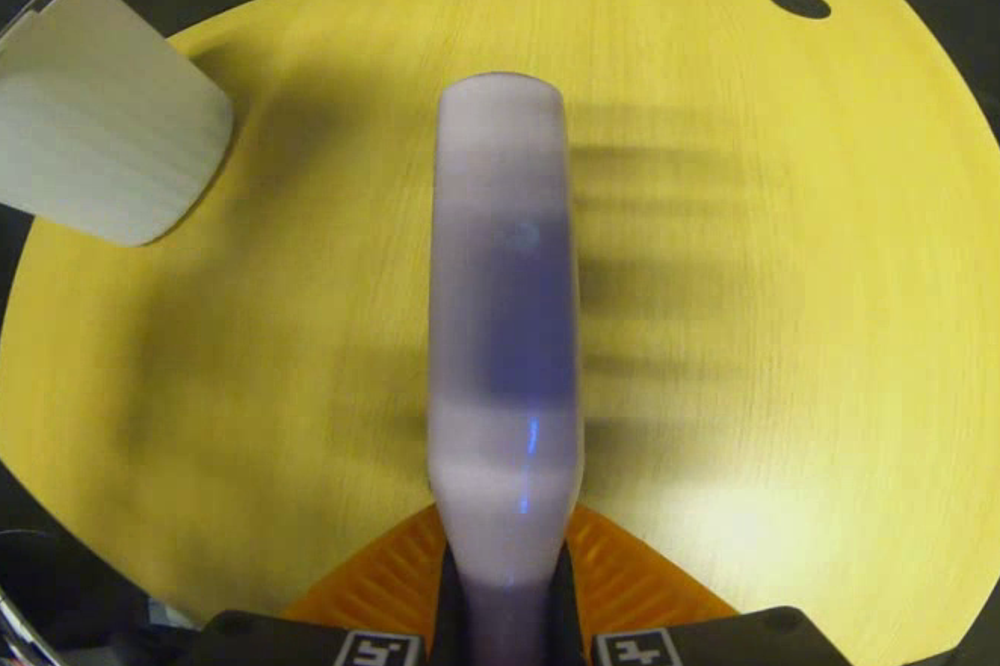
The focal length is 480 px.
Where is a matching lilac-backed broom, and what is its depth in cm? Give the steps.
Pixel: (503, 293)
Opposite edges: (427, 464), (580, 460)
Size in pixels = sqrt((580 - 427)**2 + (464 - 460)**2) = 153 px
Physical size ~ 3.2 cm
Distance = focal length * physical size / size in pixels = 480 * 3.2 / 153 = 10.0 cm
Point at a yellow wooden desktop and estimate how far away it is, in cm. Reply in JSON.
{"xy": [824, 263], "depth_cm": 14.9}
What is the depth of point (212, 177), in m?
0.241
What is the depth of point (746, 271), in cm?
15.6
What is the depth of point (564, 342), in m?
0.101
